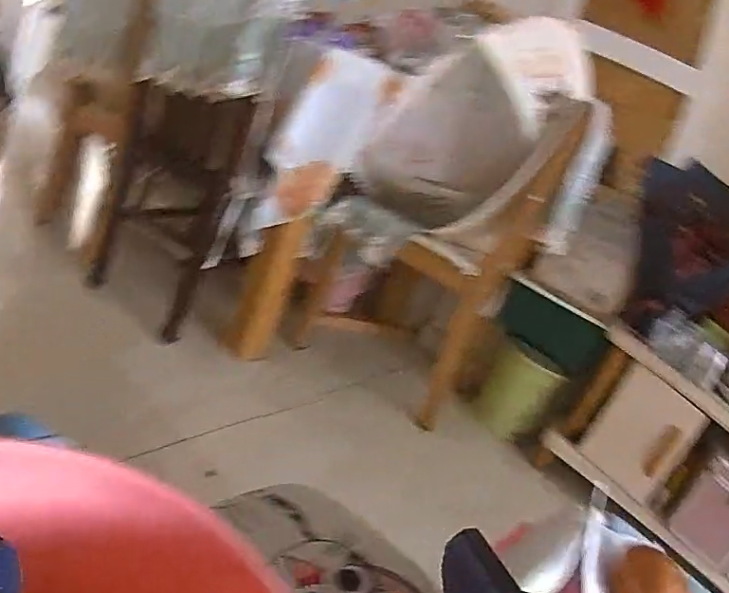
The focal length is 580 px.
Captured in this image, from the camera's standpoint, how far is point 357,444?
1.27 metres

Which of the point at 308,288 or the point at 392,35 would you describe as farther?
the point at 308,288

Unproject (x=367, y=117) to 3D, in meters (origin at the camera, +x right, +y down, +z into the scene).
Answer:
(0.018, -0.389, 1.235)

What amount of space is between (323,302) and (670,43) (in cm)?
133.1

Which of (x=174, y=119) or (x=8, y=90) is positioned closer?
(x=174, y=119)

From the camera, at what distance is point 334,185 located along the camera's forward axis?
51.85 inches

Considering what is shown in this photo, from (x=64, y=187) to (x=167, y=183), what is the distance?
0.56 m

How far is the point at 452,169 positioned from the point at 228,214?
0.53 metres

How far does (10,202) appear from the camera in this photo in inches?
70.13

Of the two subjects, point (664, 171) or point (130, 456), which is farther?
point (664, 171)

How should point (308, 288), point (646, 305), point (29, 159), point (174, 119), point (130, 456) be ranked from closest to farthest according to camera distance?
point (130, 456)
point (174, 119)
point (646, 305)
point (308, 288)
point (29, 159)

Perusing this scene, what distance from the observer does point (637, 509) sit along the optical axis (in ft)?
4.34

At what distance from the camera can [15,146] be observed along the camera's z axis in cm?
242.2

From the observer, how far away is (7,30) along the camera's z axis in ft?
8.30

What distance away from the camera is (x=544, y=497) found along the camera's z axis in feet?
4.62

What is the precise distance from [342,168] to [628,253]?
80.4 centimetres

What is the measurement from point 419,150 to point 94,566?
126.5 cm

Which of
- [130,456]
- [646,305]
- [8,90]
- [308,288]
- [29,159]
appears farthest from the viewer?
[8,90]

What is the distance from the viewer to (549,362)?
5.012 feet

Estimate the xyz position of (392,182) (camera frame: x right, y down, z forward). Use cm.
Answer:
(7.6, -28.0, 142.7)

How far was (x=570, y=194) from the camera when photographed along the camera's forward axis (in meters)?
1.27

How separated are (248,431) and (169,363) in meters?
0.26

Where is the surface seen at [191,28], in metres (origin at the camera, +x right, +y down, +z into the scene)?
(-0.327, -0.567, 1.088)
